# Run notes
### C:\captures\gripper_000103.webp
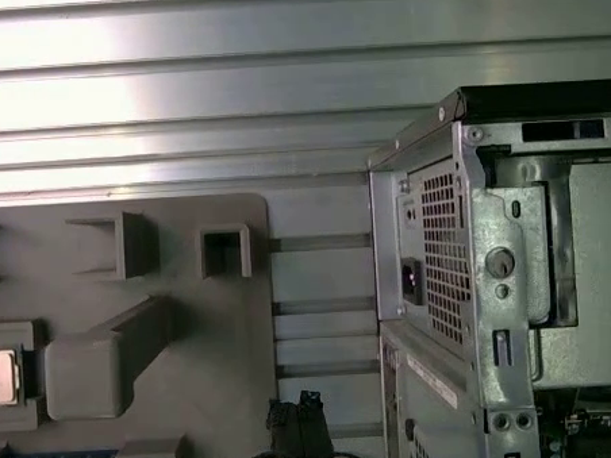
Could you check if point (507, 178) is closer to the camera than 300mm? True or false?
True

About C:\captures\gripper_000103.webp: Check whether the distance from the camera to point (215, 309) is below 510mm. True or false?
True

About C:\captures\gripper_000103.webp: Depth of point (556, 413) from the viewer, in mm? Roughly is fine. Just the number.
330

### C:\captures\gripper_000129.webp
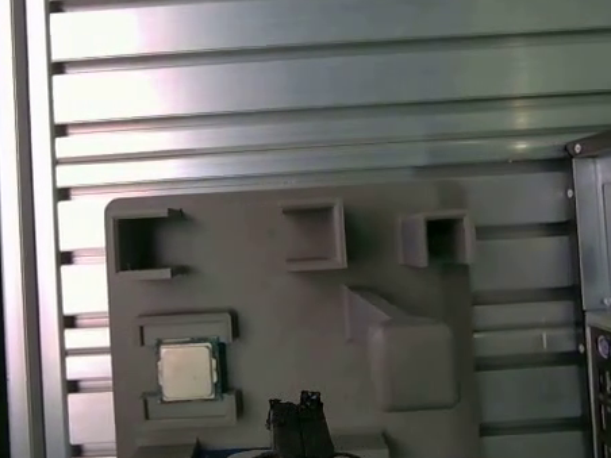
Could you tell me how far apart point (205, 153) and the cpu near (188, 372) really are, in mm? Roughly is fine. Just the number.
132

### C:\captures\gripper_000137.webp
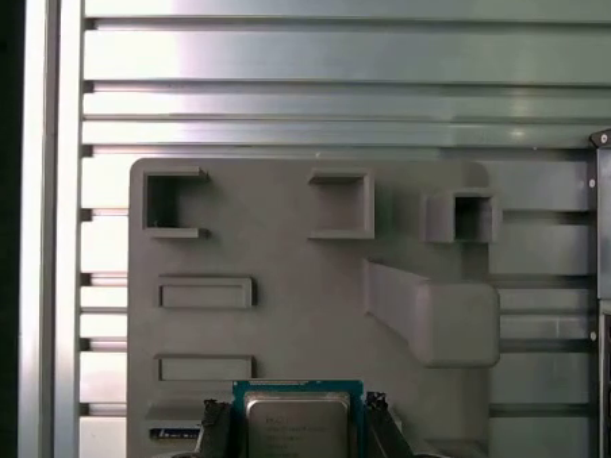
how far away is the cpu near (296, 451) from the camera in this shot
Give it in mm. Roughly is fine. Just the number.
148

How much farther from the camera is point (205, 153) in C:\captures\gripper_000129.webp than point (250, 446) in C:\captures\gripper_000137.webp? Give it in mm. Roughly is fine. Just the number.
181

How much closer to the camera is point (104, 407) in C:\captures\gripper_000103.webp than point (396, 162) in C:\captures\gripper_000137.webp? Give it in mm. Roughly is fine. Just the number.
140

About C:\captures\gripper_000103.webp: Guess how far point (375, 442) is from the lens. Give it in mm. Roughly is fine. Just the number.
343

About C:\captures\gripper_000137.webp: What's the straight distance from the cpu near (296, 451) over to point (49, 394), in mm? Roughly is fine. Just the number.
239

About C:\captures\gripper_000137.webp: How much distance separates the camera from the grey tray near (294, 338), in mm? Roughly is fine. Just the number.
323

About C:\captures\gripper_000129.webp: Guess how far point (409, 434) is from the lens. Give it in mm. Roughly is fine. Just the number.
328

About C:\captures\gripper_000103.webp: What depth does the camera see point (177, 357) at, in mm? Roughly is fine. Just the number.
330

